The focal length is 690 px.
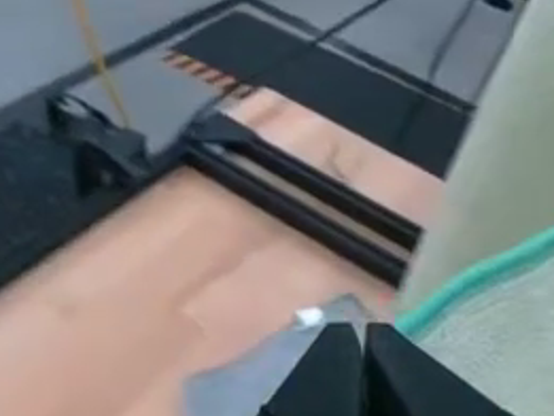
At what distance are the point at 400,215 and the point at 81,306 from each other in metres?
0.338

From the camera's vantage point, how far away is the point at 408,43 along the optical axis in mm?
2786

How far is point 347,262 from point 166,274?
0.175 meters

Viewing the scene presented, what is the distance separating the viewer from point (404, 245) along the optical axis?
68.6 cm

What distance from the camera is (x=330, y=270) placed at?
0.662 meters

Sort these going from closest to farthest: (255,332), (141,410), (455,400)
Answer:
(455,400) → (141,410) → (255,332)

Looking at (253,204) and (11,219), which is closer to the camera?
(253,204)

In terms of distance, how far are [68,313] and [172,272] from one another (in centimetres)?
9.9

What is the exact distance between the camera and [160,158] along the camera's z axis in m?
0.724

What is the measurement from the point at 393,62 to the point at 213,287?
2.203 metres

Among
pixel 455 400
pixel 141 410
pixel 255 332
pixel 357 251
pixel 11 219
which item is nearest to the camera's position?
pixel 455 400

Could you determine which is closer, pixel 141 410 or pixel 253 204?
pixel 141 410

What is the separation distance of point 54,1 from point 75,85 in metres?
0.572

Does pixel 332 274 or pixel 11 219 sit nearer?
pixel 332 274

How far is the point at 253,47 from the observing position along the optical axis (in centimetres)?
264.7

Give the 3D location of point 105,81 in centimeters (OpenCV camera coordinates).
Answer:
(-56.6, -41.5, 231.3)

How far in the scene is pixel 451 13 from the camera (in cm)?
304.8

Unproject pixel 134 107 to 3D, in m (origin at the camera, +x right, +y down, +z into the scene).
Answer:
(-0.458, -0.324, 2.258)

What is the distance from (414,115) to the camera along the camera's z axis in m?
2.360

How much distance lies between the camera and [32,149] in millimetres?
1115

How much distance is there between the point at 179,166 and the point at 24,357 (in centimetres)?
26.7

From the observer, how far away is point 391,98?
95.03 inches

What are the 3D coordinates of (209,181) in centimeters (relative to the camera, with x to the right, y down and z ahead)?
(-7.1, -2.7, 73.1)
